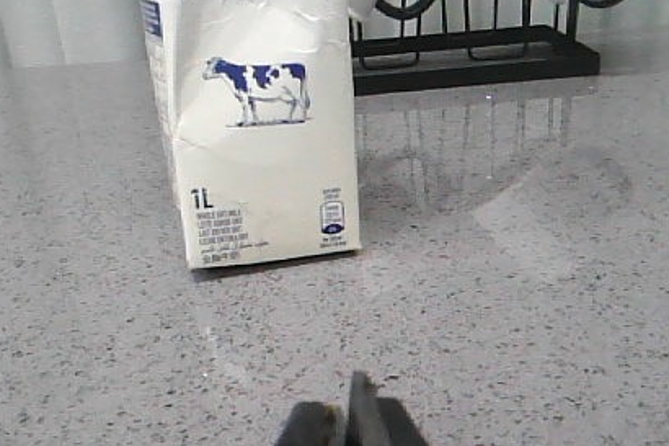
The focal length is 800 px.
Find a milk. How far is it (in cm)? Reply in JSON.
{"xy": [245, 5], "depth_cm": 29.2}
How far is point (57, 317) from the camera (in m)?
0.313
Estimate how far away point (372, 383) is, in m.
0.259
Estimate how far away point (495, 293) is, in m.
0.307
